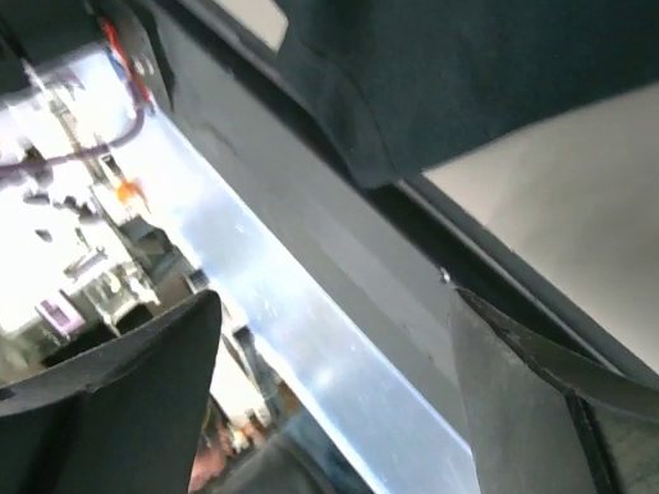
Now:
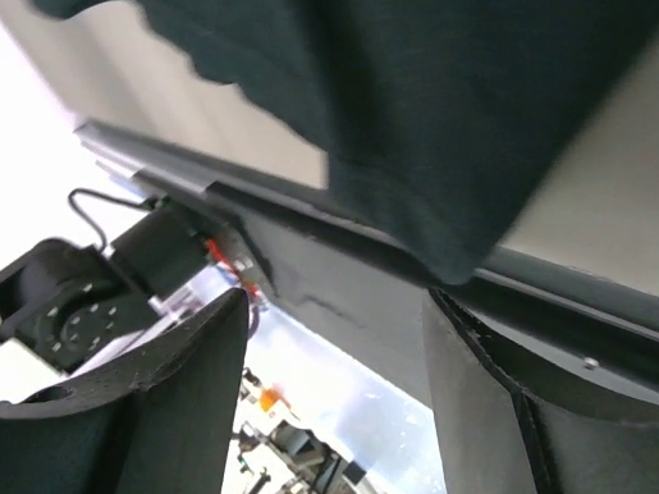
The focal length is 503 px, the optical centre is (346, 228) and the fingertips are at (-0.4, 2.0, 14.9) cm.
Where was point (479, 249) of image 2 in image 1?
[401, 171]
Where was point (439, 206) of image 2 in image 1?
[377, 119]
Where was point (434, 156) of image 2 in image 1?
[394, 81]
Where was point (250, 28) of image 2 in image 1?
out of view
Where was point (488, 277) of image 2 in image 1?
[403, 189]
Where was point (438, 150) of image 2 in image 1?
[400, 78]
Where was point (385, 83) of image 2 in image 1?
out of view
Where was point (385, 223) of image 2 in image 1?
[321, 111]
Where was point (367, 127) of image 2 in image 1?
[341, 22]
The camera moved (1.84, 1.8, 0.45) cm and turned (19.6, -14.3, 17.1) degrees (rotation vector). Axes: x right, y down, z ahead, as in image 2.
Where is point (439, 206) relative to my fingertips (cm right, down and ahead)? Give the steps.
Match in image 1: (377, 119)
Lens distortion: small
Without the rotation = (377, 119) rotated by (-19.6, 14.3, -17.1) degrees = (496, 267)
Parallax in y = 267 - 206 = 61 px
Pixels from centre = 267 - 228 = 39 px
Depth = (focal length * move down - pixels from centre * move ahead) / parallax = (503 * 1.8 - 39 * 0.45) / 61 = (905.4 - 17.55) / 61 = 887.85 / 61 = 14.6 cm
Right of the camera = (x - centre x) * depth / focal length = (439 - 346) * 14.6 / 503 = 2.7 cm
Down from the camera = (y - centre y) * depth / focal length = (206 - 228) * 14.6 / 503 = -0.6 cm
From the fingertips = (right, down, depth) - fingertips = (2.7, -0.6, 14.6) - (-0.4, 2.0, 14.9) = (3.1, -2.6, -0.3) cm
Between the fingers? no
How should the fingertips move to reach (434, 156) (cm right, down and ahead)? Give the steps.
Match in image 1: (394, 81)
Lens distortion: small
Without the rotation = (394, 81) rotated by (-19.6, 14.3, -17.1) degrees = (500, 226)
Parallax in y = 226 - 156 = 70 px
Pixels from centre = 226 - 228 = -2 px
Depth = (focal length * move down - pixels from centre * move ahead) / parallax = (503 * 1.8 - (-2) * 0.45) / 70 = (905.4 - (-0.9)) / 70 = 906.3 / 70 = 12.9 cm
Right of the camera = (x - centre x) * depth / focal length = (434 - 346) * 12.9 / 503 = 2.3 cm
Down from the camera = (y - centre y) * depth / focal length = (156 - 228) * 12.9 / 503 = -1.8 cm
From the fingertips = (right, down, depth) - fingertips = (2.3, -1.8, 12.9) - (-0.4, 2.0, 14.9) = (2.7, -3.8, -2.0) cm
Between the fingers? no
